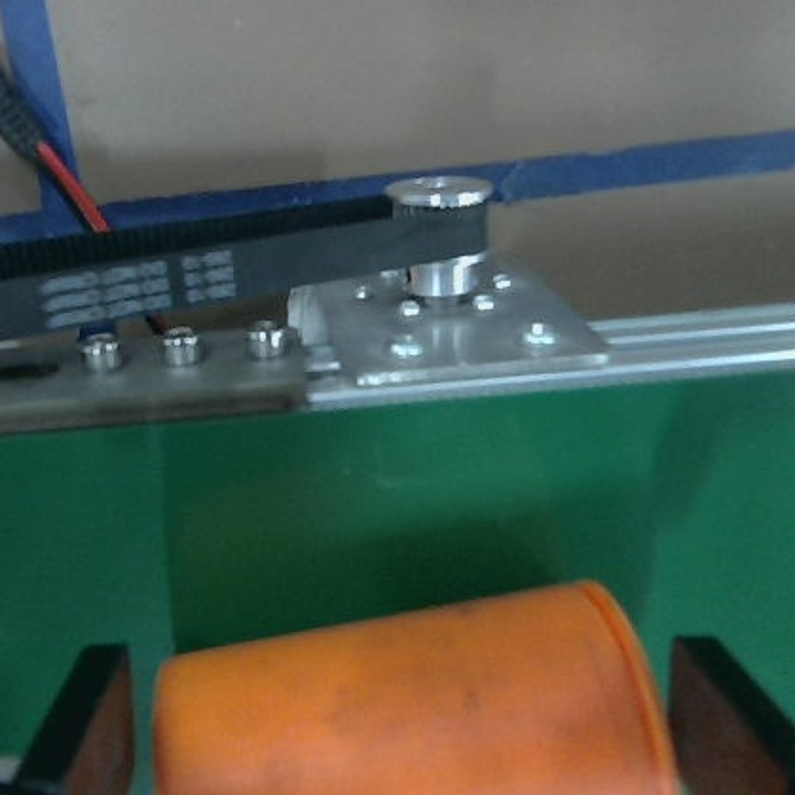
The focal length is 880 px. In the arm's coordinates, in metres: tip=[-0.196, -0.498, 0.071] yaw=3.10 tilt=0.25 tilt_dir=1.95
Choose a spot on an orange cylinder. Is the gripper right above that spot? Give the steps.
Orange cylinder: pixel (515, 693)
Spot straight below the gripper: (392, 660)
Offset right in the picture: about 0.018 m
Offset up in the picture: about 0.005 m (measured in the arm's xy plane; from this camera angle, the point appears below the landing spot)
Picture right, in the arm's axes = (cos(yaw), sin(yaw)) = (cos(3.10), sin(3.10)) = (-0.999, 0.042)
Picture up, in the arm's axes = (-sin(yaw), cos(yaw)) = (-0.042, -0.999)
Move = offset right * picture right + offset up * picture up = 0.018 * (-0.999, 0.042) + 0.005 * (-0.042, -0.999) = (-0.018, -0.004) m
Target = tip + move = (-0.196, -0.498) + (-0.018, -0.004) = (-0.214, -0.502) m
Length of the move = sqrt((-0.018)^2 + (-0.004)^2) = 0.018 m
Lined up (within 0.02 m)? 0.018 < 0.02, so yes
